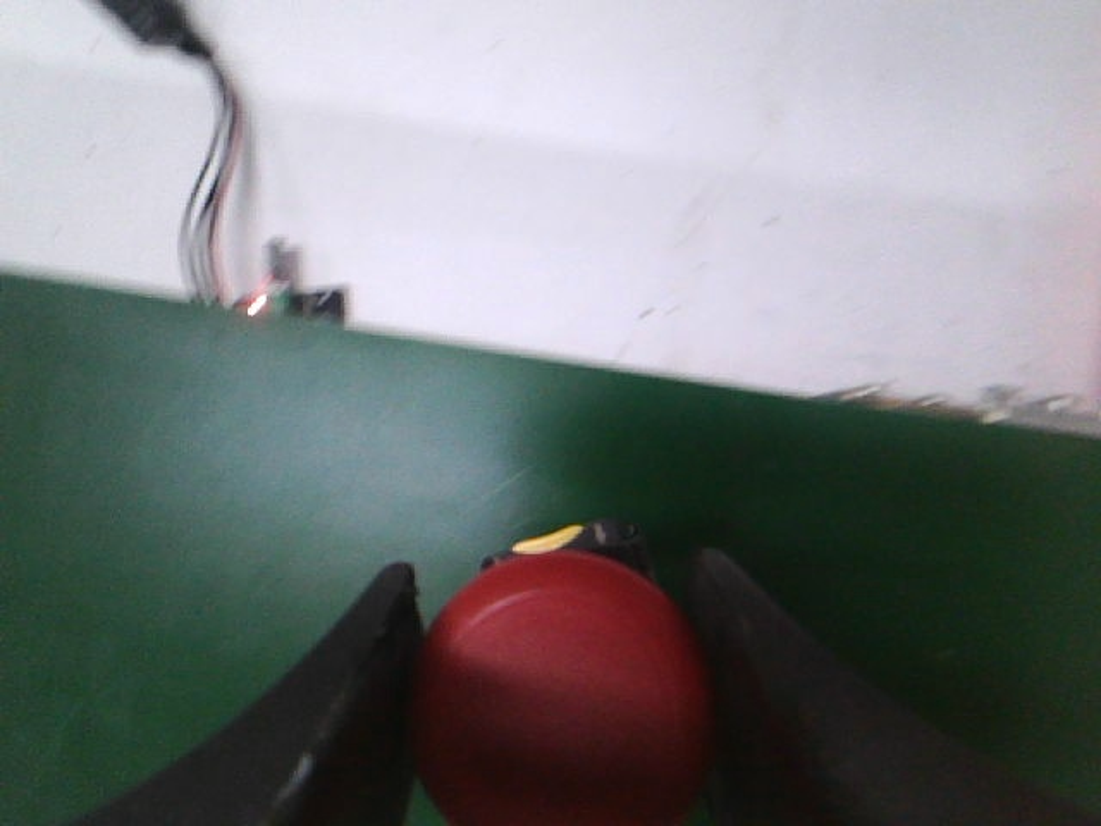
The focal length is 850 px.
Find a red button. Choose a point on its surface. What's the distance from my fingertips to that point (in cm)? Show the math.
Where the fingertips would meet: at (567, 625), depth ≈ 11.7 cm
Red button: at (563, 706), depth ≈ 9.3 cm
Forward = object depth - fingertip depth = 9.3 - 11.7 = -2.4 cm
Right of the fingertips ≈ -0.1 cm
Down from the fingertips ≈ 0.2 cm
Total distance = sqrt(forward^2 + right^2 + down^2) = sqrt((-2.4)^2 + (-0.1)^2 + 0.2^2) = 2.4 cm
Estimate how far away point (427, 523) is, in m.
0.206
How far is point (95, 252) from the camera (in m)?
0.229
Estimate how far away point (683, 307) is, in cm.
22.1
